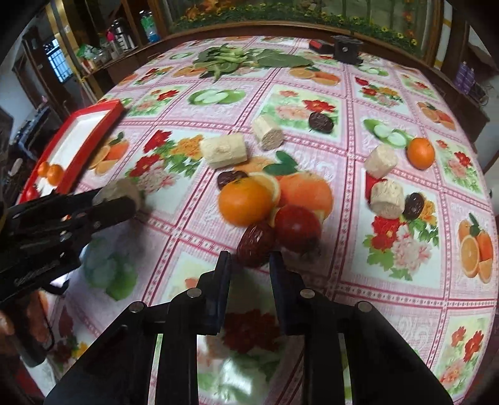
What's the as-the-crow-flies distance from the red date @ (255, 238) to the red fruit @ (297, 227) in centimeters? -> 2.6
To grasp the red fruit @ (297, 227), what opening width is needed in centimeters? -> 3.1
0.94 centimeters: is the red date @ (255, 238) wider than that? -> yes
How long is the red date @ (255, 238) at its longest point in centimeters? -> 3.1
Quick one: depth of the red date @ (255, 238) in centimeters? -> 11.6
